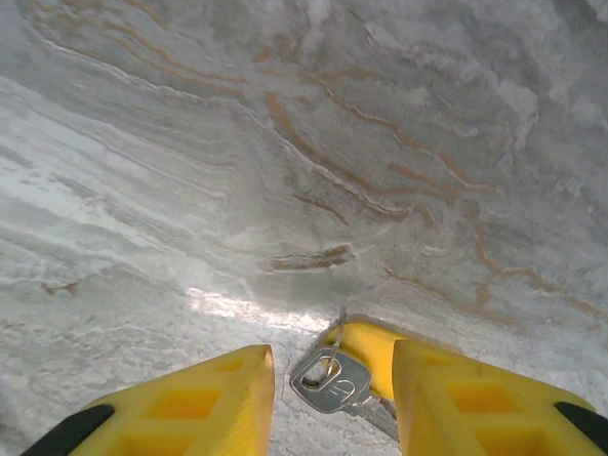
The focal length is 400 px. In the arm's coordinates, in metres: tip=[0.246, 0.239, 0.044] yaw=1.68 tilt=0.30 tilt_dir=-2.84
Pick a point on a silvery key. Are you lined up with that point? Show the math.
Silvery key: at (343, 391)
Going straight down, the gripper lands at: (338, 310)
Gap right in the picture: about 0.001 m
Gap up in the picture: about -0.028 m
Picture right, in the arm's axes = (cos(yaw), sin(yaw)) = (cos(1.68), sin(1.68)) = (-0.109, 0.994)
Picture up, in the arm's axes = (-sin(yaw), cos(yaw)) = (-0.994, -0.109)
Move = gap right * picture right + gap up * picture up = 0.001 * (-0.109, 0.994) + (-0.028) * (-0.994, -0.109) = (0.028, 0.004) m
New position = tip + move = (0.246, 0.239) + (0.028, 0.004) = (0.274, 0.243) m
Distance to move = sqrt(0.028^2 + 0.004^2) = 0.028 m
Lined up (within 0.02 m)? 0.028 >= 0.02, so no
